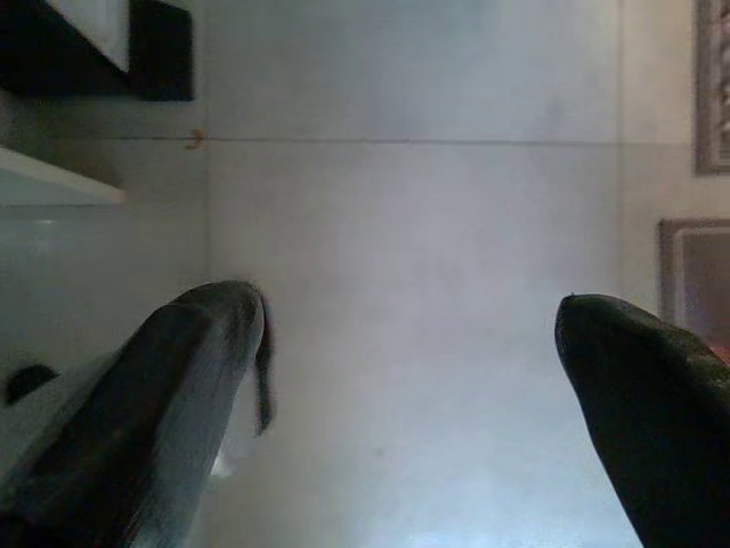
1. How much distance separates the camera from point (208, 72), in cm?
59.0cm
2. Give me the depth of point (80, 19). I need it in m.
0.424m
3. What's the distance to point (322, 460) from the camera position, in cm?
62.0cm
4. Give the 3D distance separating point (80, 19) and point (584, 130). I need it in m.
0.606m
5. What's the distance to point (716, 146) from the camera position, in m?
0.643m
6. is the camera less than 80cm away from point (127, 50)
yes
